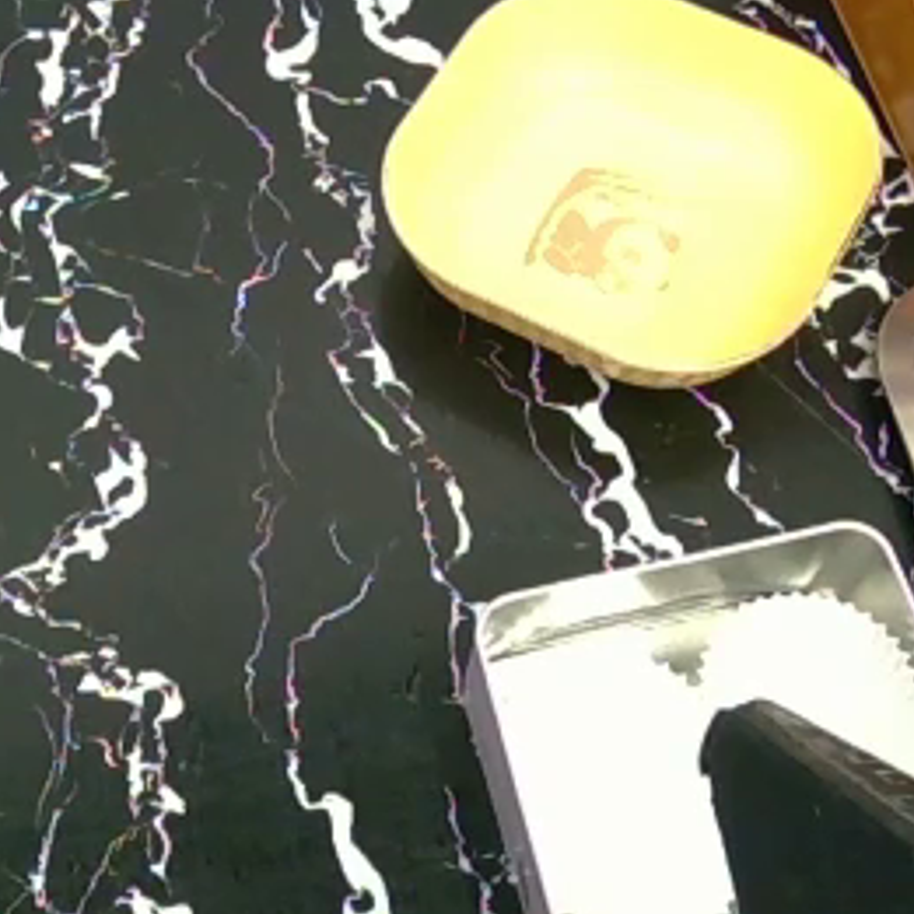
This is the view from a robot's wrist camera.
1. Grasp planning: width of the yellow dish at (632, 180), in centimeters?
around 14.4 cm
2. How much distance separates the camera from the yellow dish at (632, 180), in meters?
around 0.472 m
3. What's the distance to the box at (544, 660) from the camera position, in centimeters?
around 36.7 cm
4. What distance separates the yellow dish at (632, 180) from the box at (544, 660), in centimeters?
around 19.6 cm
